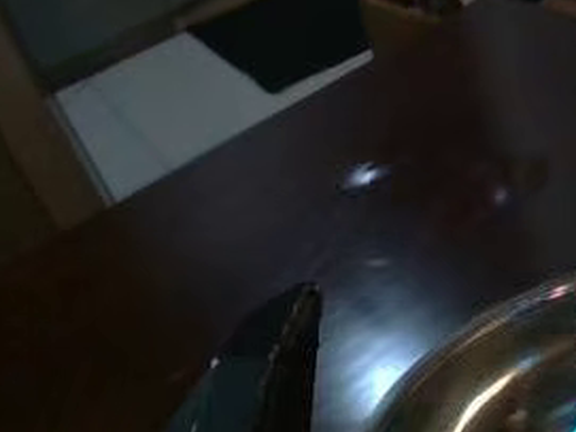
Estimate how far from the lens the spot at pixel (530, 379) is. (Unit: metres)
I'd say 0.296 metres.

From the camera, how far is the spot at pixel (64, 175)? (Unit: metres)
I'd say 0.994 metres.

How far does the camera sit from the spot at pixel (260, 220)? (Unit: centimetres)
48.4 centimetres from the camera.

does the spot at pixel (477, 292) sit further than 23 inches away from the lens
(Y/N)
N

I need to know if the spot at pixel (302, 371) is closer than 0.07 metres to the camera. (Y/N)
N

